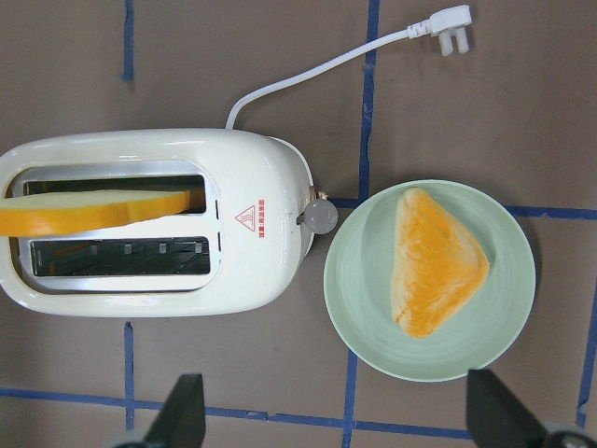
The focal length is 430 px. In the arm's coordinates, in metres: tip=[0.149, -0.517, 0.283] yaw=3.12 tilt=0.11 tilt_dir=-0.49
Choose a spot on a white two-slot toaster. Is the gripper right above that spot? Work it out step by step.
White two-slot toaster: at (253, 271)
Where the gripper would land: (339, 264)
Gap right in the picture: about -0.055 m
Gap up in the picture: about 0.019 m
Picture right, in the arm's axes = (cos(yaw), sin(yaw)) = (cos(3.12), sin(3.12)) = (-1.000, 0.022)
Picture up, in the arm's axes = (-sin(yaw), cos(yaw)) = (-0.022, -1.000)
Move = gap right * picture right + gap up * picture up = -0.055 * (-1.000, 0.022) + 0.019 * (-0.022, -1.000) = (0.055, -0.020) m
Target = tip + move = (0.149, -0.517) + (0.055, -0.020) = (0.204, -0.537) m
Length of the move = sqrt(0.055^2 + (-0.020)^2) = 0.059 m
Lined up (within 0.02 m)? 0.059 >= 0.02, so no
